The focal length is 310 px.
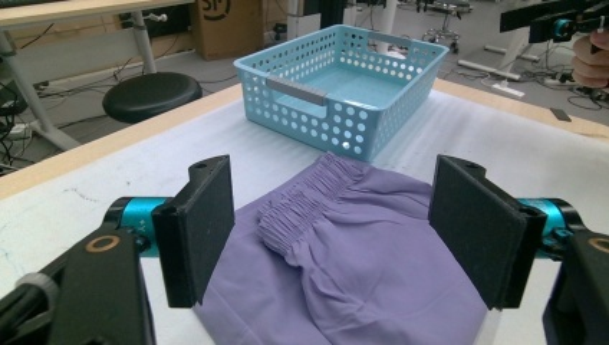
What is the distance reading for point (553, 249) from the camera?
7.3 centimetres

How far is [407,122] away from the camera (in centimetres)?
48.3

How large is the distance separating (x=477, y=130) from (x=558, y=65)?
3.15 m

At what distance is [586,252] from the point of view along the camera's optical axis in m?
0.06

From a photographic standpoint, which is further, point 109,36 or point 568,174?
point 109,36

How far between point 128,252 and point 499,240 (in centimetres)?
8.3

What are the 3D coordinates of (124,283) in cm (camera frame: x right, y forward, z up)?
(-3.1, 5.4, -1.9)

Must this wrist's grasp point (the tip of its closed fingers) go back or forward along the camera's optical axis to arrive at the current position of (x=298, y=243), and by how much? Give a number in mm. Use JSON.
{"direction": "forward", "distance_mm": 142}

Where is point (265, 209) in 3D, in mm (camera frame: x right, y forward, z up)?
(-37, 290, -34)

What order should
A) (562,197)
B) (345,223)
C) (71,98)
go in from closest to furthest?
(345,223), (562,197), (71,98)

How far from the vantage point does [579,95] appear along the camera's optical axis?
2.35 metres

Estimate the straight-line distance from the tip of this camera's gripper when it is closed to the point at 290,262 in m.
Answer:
0.15

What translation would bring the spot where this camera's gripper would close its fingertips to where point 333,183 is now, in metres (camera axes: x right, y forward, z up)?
(0.020, 0.202, -0.003)

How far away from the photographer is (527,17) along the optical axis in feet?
1.22

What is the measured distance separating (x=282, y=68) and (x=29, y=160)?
57.35 inches

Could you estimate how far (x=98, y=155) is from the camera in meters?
0.38

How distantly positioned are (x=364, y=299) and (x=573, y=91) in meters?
3.07

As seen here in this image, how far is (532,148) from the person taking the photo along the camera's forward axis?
44.1 centimetres

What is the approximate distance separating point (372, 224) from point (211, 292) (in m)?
0.15

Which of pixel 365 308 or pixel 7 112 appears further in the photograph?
pixel 7 112

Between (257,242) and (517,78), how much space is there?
9.630ft

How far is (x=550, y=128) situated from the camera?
0.49 metres

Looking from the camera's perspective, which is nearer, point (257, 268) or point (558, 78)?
point (257, 268)

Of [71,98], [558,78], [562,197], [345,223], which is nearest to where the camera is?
[345,223]

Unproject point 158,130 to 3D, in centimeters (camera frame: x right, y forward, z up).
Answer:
(-20.4, 43.3, 5.9)

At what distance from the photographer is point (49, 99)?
5.991 feet

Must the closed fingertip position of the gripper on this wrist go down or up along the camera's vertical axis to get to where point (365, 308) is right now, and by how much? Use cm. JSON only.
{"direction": "down", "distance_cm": 9.5}
